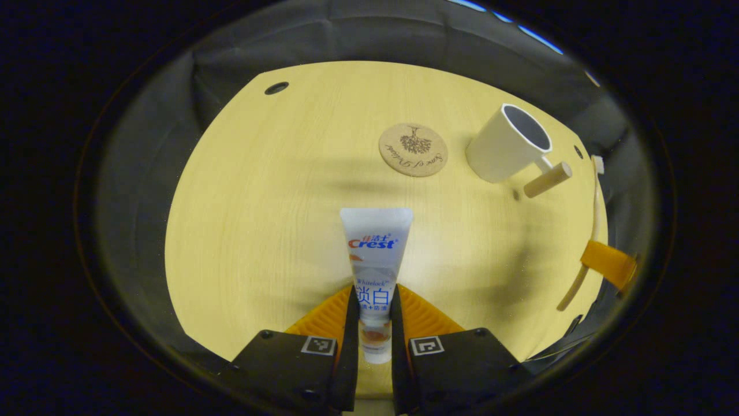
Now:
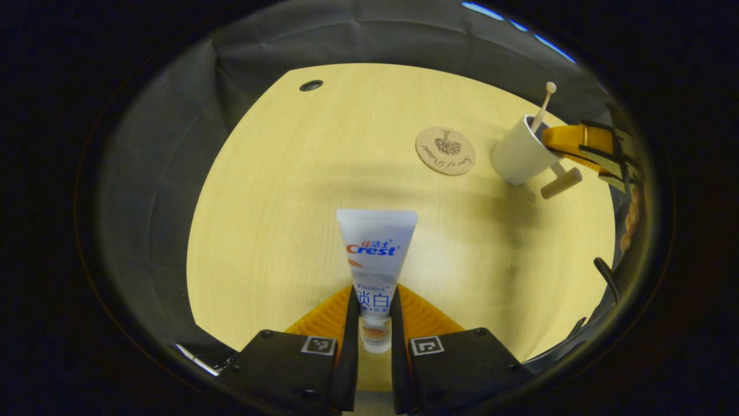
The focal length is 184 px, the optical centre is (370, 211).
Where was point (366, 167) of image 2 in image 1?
[323, 170]
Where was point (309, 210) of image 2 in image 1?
[265, 218]
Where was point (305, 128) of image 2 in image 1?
[266, 132]
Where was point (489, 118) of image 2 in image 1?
[466, 111]
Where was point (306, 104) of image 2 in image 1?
[271, 107]
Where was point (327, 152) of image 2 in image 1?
[284, 157]
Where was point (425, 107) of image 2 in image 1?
[393, 103]
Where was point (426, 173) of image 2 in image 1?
[389, 174]
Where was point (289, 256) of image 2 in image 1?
[249, 267]
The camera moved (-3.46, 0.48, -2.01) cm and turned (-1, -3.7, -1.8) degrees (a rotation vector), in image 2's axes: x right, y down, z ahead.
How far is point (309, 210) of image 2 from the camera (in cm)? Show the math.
Same point in image 1: (265, 218)
Lens distortion: too large to triangulate
Depth by eye ≈ 21.9 cm
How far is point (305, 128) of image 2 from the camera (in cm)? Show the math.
Same point in image 1: (266, 132)
Lens distortion: too large to triangulate
Depth by eye ≈ 24.8 cm
